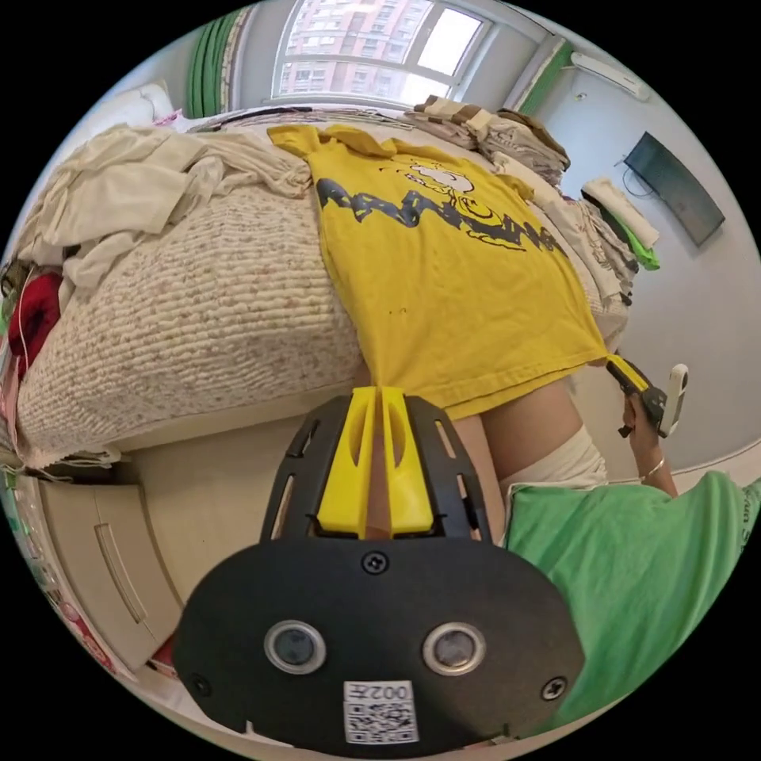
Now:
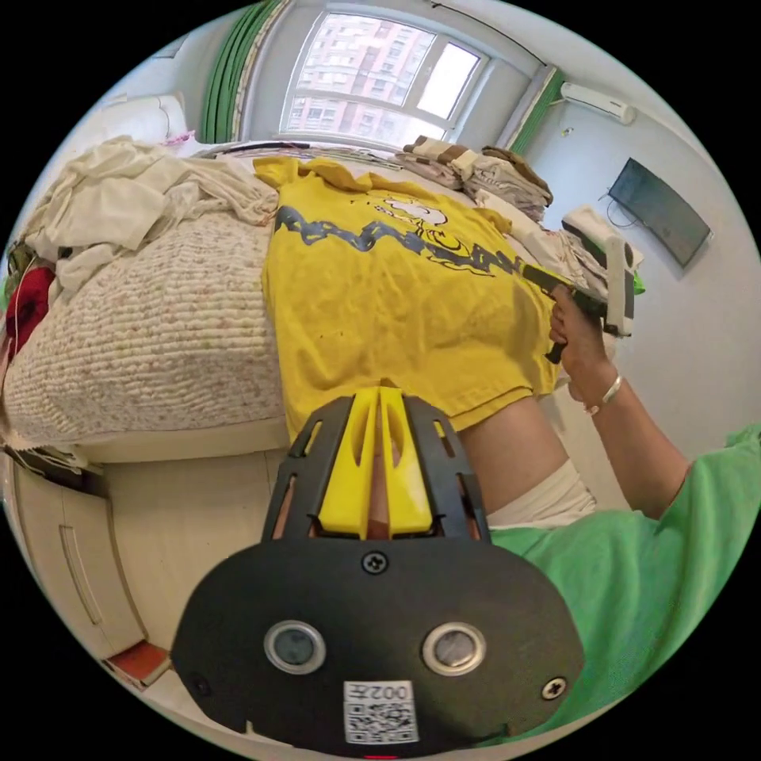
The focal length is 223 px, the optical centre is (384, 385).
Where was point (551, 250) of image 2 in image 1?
[571, 220]
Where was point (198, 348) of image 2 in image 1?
[265, 328]
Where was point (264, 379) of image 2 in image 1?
[324, 351]
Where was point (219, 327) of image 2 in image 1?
[287, 307]
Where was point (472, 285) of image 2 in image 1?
[507, 260]
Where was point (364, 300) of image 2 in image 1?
[422, 277]
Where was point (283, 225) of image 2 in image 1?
[330, 200]
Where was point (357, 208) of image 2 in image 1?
[388, 177]
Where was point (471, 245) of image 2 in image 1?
[501, 213]
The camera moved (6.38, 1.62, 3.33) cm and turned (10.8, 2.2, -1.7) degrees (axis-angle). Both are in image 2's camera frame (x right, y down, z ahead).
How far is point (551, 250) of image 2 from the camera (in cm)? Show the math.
Same point in image 1: (571, 220)
Lens distortion: too large to triangulate
Estimated depth ≈ 55.6 cm
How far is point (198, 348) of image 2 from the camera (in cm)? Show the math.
Same point in image 1: (265, 328)
Lens distortion: too large to triangulate
Estimated depth ≈ 19.4 cm
